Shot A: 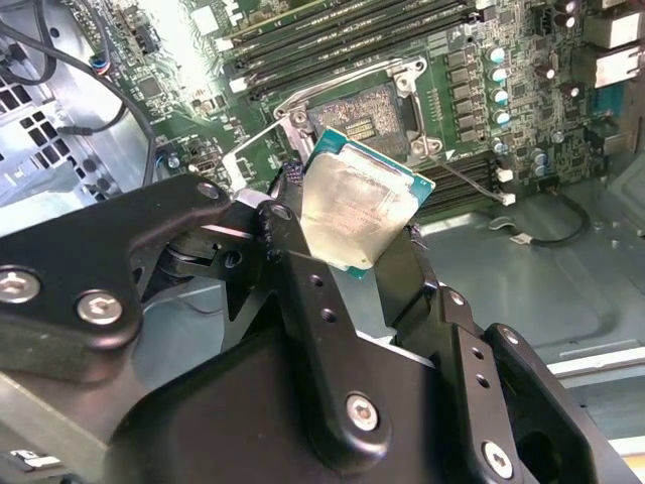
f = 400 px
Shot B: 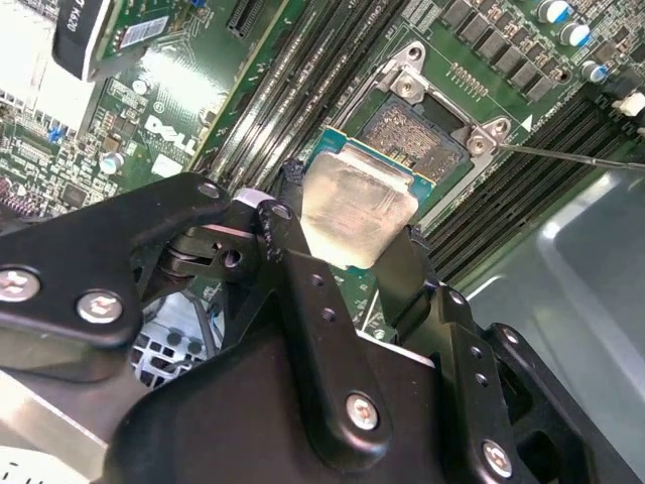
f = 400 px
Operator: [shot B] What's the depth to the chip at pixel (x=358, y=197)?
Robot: It's about 5.6 in away.
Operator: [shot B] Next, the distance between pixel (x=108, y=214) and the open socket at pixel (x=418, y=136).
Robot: Roughly 5.9 in.
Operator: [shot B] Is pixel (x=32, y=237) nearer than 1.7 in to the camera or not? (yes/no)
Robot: No
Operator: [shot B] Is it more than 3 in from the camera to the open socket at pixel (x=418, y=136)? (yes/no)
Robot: Yes
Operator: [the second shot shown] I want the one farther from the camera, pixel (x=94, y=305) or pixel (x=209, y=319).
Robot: Pixel (x=209, y=319), I'd say.
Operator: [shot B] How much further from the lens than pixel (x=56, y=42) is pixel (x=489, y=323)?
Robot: 4.4 in.
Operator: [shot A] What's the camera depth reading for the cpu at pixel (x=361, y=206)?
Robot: Close to 5.7 in.
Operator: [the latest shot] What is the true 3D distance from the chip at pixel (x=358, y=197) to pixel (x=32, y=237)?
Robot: Roughly 3.9 in in a straight line.
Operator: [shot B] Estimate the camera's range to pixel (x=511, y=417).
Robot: Around 3.9 in.
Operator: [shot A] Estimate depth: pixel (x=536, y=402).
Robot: It's roughly 3.7 in from the lens.
